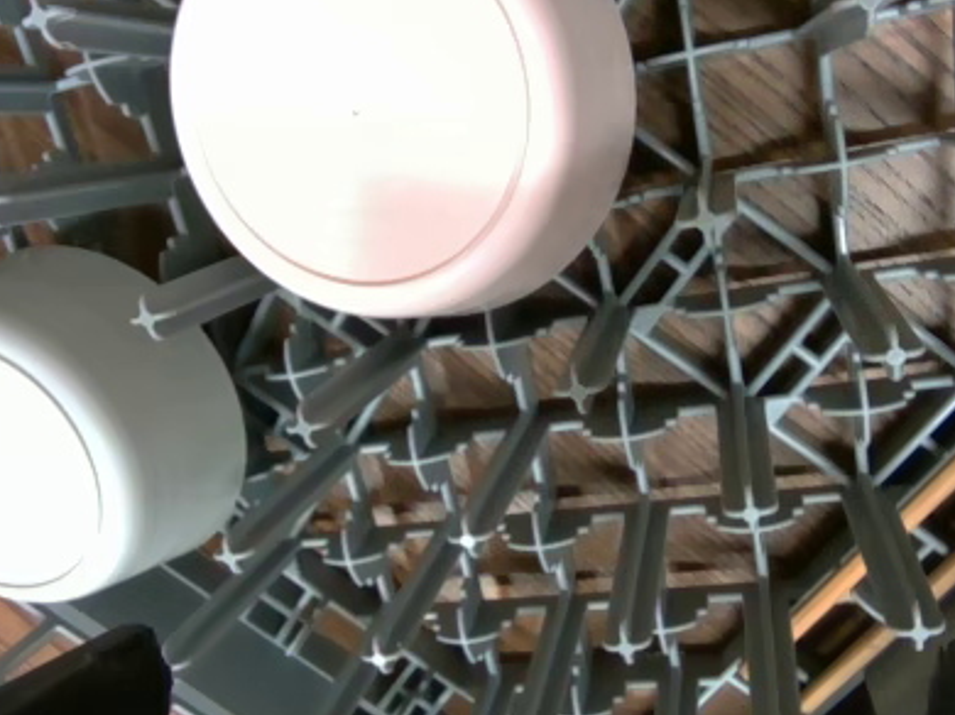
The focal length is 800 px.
Depth reading at the rack lattice at (745, 561)?
=> 29.2 cm
Depth reading at the white vessel at (50, 451)?
=> 22.4 cm
is the white vessel at (50, 451) on the gripper's right side
(Y/N)
=> N
Where's the rack lattice at (745, 561) relative to the claw, left or right?
=> right
